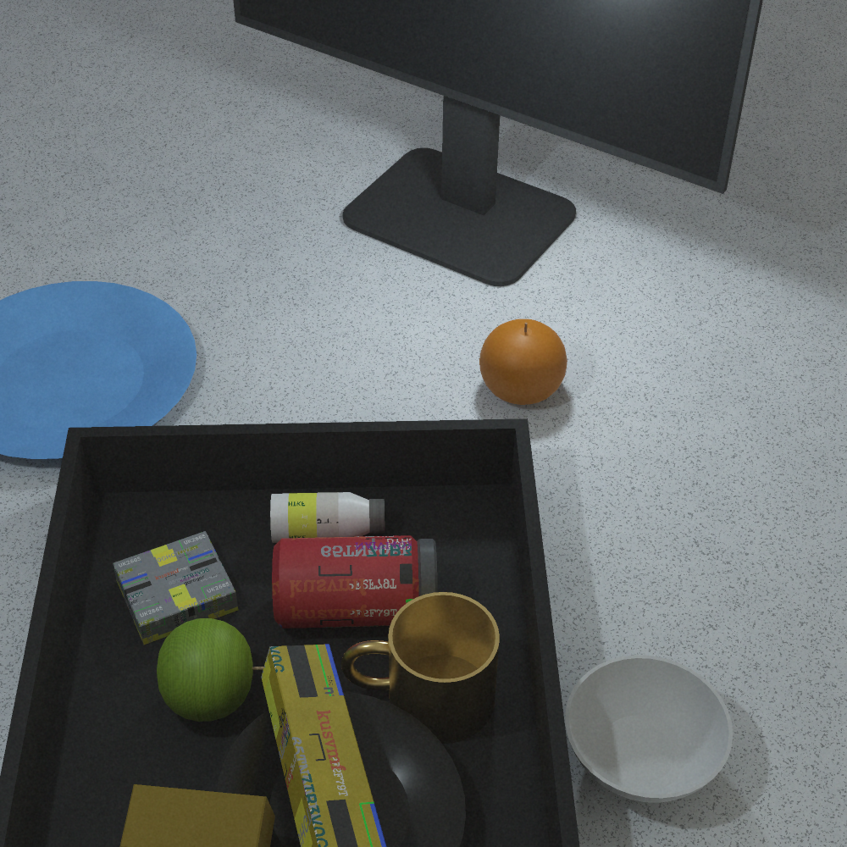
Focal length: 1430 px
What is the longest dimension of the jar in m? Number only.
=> 0.13
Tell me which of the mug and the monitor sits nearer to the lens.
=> mug
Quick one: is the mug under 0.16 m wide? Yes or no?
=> Yes.
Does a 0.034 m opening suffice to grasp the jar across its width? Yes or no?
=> No.
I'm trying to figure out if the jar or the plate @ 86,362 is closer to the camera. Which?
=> jar
